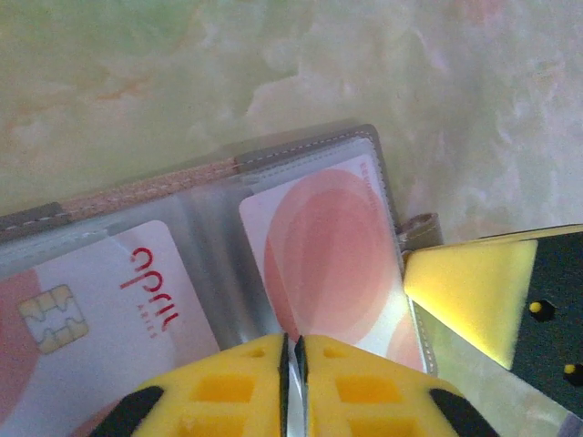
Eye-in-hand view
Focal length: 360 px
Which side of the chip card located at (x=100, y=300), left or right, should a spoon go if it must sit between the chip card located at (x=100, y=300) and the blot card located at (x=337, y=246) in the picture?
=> Right
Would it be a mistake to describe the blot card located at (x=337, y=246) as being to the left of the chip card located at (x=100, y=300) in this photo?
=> Yes
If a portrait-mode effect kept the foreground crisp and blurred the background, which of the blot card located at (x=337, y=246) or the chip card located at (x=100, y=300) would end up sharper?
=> The chip card
